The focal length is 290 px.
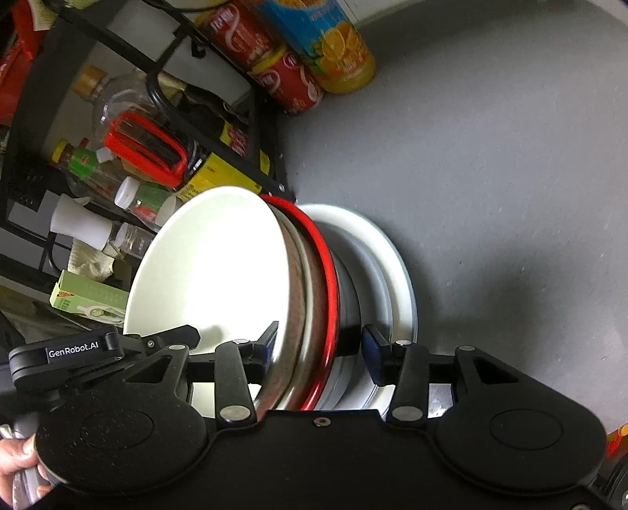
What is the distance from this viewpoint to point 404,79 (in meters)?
0.289

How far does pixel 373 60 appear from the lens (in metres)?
0.306

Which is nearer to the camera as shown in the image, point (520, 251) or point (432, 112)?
point (520, 251)

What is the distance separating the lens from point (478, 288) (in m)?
0.182

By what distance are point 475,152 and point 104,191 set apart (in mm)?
438

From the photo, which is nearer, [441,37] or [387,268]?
[387,268]

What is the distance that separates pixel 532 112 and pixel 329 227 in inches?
8.64

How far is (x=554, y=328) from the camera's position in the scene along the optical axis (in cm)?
14.3

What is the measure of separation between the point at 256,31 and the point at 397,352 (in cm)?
35.8

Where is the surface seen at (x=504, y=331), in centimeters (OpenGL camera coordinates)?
(12.1, -4.8, -16.2)

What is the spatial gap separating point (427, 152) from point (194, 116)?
225mm

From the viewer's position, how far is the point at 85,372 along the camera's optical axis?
0.422 ft

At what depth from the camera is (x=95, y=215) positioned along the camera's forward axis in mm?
337

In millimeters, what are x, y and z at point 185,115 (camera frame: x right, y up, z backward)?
(-112, 118, -202)

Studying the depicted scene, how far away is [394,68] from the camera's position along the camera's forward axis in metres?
0.305

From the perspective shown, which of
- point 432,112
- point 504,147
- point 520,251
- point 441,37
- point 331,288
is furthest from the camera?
point 441,37

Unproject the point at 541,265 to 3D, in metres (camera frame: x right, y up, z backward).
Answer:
(0.151, -0.004, -0.160)

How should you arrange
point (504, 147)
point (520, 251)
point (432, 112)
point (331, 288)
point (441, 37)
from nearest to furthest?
point (331, 288)
point (520, 251)
point (504, 147)
point (432, 112)
point (441, 37)

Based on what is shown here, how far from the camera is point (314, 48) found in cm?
26.5

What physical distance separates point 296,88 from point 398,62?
0.137 metres

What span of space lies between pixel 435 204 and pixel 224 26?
0.985 ft

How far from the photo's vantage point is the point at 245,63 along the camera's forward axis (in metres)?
0.291
